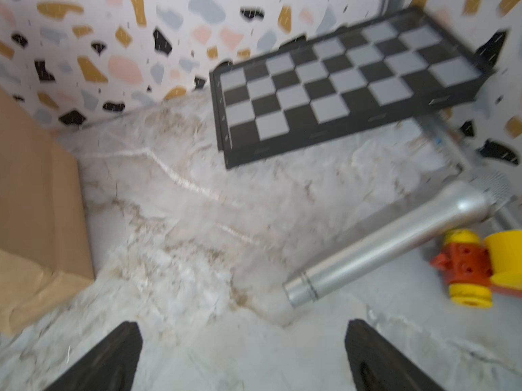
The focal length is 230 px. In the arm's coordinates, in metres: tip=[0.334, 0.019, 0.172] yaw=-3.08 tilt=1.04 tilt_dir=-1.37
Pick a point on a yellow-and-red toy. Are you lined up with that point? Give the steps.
Yellow-and-red toy: at (511, 264)
Going straight down, the gripper lands at: (281, 347)
Offset right in the picture ~ 0.182 m
Offset up in the picture ~ 0.050 m
Picture right, in the arm's axes = (cos(yaw), sin(yaw)) = (cos(-3.08), sin(-3.08)) = (-0.998, -0.062)
Picture up, in the arm's axes = (-sin(yaw), cos(yaw)) = (0.062, -0.998)
Move = offset right * picture right + offset up * picture up = 0.182 * (-0.998, -0.062) + 0.050 * (0.062, -0.998) = (-0.179, -0.061) m
Target = tip + move = (0.334, 0.019) + (-0.179, -0.061) = (0.155, -0.042) m
Length of the move = sqrt((-0.179)**2 + (-0.061)**2) = 0.189 m
Lined up (within 0.02 m)? 0.189 >= 0.02, so no
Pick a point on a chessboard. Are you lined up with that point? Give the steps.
Chessboard: at (389, 69)
Going straight down, the gripper lands at: (281, 347)
Offset right in the picture ~ 0.177 m
Offset up in the picture ~ 0.308 m
Picture right, in the arm's axes = (cos(yaw), sin(yaw)) = (cos(-3.08), sin(-3.08)) = (-0.998, -0.062)
Picture up, in the arm's axes = (-sin(yaw), cos(yaw)) = (0.062, -0.998)
Move = offset right * picture right + offset up * picture up = 0.177 * (-0.998, -0.062) + 0.308 * (0.062, -0.998) = (-0.158, -0.318) m
Target = tip + move = (0.334, 0.019) + (-0.158, -0.318) = (0.176, -0.299) m
Length of the move = sqrt((-0.158)**2 + (-0.318)**2) = 0.355 m
Lined up (within 0.02 m)? 0.355 >= 0.02, so no
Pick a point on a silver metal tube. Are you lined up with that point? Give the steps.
Silver metal tube: at (460, 206)
Going straight down, the gripper lands at: (281, 347)
Offset right in the picture ~ 0.178 m
Offset up in the picture ~ 0.105 m
Picture right, in the arm's axes = (cos(yaw), sin(yaw)) = (cos(-3.08), sin(-3.08)) = (-0.998, -0.062)
Picture up, in the arm's axes = (-sin(yaw), cos(yaw)) = (0.062, -0.998)
Move = offset right * picture right + offset up * picture up = 0.178 * (-0.998, -0.062) + 0.105 * (0.062, -0.998) = (-0.171, -0.116) m
Target = tip + move = (0.334, 0.019) + (-0.171, -0.116) = (0.163, -0.097) m
Length of the move = sqrt((-0.171)**2 + (-0.116)**2) = 0.207 m
Lined up (within 0.02 m)? 0.207 >= 0.02, so no
